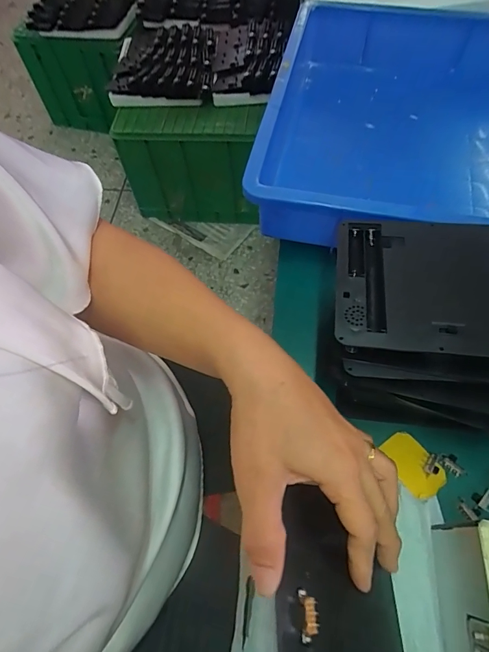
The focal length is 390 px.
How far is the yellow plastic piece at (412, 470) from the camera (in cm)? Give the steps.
Edges: (387, 439), (437, 493)
Real size ≈ 5.8 cm
Size in the image = √((437 - 387)² + (493 - 439)²) = 74 px
Depth = focal length × real size / size in the image = 390 × 5.8 / 74 = 30.6 cm
